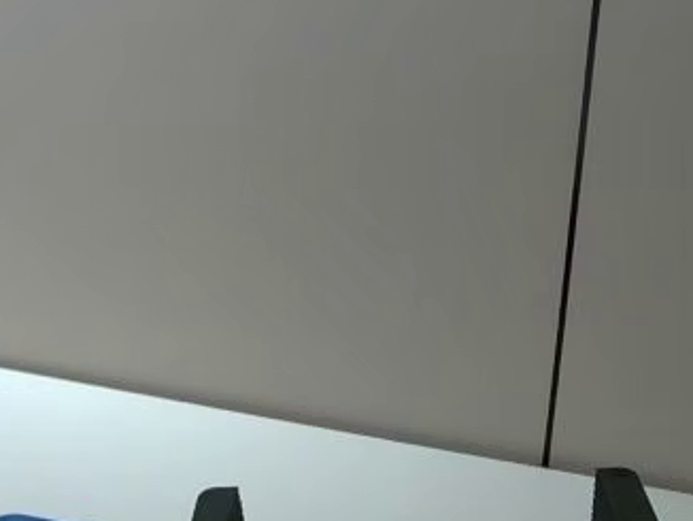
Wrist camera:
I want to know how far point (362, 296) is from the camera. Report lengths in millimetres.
around 570 millimetres
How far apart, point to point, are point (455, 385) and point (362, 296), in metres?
around 0.089 metres
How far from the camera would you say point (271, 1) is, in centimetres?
around 52.2 centimetres
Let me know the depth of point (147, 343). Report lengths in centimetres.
around 64.1 centimetres
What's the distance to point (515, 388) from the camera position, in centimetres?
around 55.5 centimetres
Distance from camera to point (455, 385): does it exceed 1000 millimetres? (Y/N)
N
